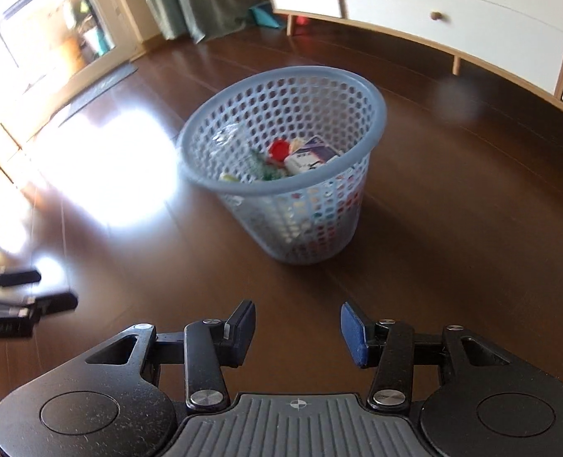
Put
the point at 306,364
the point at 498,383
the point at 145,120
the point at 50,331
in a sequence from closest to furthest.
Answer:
the point at 498,383 → the point at 306,364 → the point at 50,331 → the point at 145,120

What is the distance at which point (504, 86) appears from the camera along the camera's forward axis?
60.5 centimetres

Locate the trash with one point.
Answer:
(299,159)

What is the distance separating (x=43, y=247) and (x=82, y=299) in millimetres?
301

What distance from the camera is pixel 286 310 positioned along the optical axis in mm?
393

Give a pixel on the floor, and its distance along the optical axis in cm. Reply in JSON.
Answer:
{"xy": [465, 216], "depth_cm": 41.0}

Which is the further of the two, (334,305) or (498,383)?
(334,305)

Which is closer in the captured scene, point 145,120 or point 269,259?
point 269,259

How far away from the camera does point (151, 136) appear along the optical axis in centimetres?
80.6

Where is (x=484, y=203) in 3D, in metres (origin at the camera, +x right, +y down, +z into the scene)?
(0.320, -0.042, 0.413)

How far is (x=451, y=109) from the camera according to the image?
0.575 metres

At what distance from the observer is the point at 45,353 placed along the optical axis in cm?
43.6

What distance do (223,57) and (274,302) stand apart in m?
1.085

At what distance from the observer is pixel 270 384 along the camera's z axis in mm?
336

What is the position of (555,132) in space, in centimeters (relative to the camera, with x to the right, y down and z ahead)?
(60.9, -22.4, 46.7)

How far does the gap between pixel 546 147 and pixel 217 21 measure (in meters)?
1.570

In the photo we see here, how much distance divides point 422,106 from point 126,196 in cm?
70.2

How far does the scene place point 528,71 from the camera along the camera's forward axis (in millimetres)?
381

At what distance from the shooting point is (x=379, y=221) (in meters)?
0.443
